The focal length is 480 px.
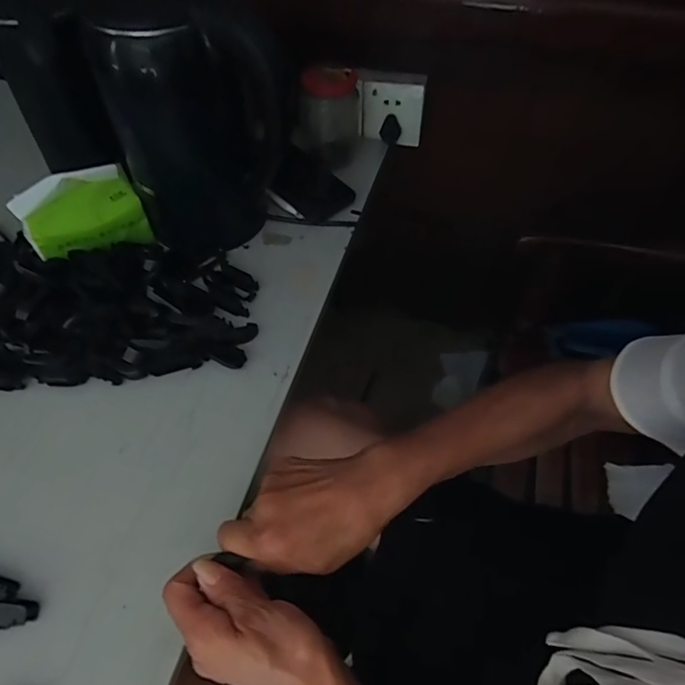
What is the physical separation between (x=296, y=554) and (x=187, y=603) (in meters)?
0.073

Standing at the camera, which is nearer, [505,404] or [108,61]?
[505,404]

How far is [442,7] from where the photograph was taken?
1.707ft

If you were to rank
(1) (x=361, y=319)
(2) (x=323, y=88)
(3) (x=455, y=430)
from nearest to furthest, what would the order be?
(3) (x=455, y=430) < (2) (x=323, y=88) < (1) (x=361, y=319)

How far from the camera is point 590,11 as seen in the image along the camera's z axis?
1.515 ft

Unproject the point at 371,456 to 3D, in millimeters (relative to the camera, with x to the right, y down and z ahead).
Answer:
(21, 81, 339)

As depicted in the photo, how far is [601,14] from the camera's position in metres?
0.460

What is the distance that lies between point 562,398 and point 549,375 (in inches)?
1.19

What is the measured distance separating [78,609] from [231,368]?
9.03 inches

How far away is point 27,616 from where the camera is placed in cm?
34.3

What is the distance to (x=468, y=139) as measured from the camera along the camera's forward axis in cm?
66.0

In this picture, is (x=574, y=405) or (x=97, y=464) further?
(x=97, y=464)

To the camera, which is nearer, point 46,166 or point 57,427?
point 57,427

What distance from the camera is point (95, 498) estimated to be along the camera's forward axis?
406 mm

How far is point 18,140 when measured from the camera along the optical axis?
66.4 centimetres

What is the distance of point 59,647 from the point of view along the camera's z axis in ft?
1.118

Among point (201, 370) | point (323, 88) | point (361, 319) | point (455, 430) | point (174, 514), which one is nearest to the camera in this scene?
point (455, 430)

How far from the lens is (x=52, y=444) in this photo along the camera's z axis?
430mm

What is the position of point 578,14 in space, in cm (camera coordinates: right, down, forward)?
(22.5, -31.3, 46.2)

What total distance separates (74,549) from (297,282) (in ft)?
1.101

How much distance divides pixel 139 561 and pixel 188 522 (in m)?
0.046

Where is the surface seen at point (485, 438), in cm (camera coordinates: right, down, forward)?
(10.7, 7.2, 36.0)
